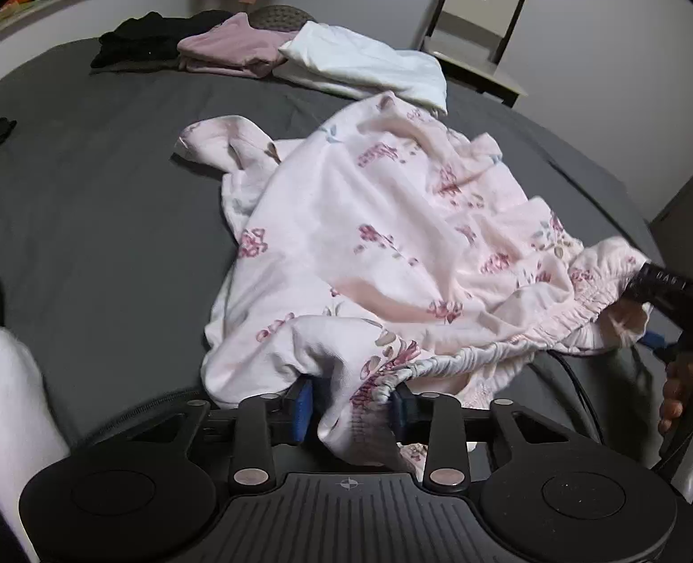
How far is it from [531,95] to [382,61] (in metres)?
1.455

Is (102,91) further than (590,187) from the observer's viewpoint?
No

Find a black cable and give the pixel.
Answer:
(582, 395)

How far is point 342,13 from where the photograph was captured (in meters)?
1.195

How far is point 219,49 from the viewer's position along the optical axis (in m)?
0.336

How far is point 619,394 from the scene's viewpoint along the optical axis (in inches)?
8.37

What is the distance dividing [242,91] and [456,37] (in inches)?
53.58

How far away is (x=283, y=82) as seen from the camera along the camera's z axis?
1.206 feet

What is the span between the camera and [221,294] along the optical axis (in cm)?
18.4

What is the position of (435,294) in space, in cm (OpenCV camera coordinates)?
(5.3, 0.7, 19.5)

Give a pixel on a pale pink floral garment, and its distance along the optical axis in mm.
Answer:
(372, 241), 204 mm

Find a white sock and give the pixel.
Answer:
(19, 416)

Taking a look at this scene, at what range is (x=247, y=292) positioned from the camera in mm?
173

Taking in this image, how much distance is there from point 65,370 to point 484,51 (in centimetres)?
172.0

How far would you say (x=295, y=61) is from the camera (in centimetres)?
33.8

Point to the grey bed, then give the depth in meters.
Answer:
(104, 205), 0.201 meters

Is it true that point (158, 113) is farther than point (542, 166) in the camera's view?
No

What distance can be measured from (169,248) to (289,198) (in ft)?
0.284

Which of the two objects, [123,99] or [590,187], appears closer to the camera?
[123,99]

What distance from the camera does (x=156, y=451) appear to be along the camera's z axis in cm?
6.1

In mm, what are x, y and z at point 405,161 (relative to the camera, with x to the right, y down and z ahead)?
(46, -95, 250)
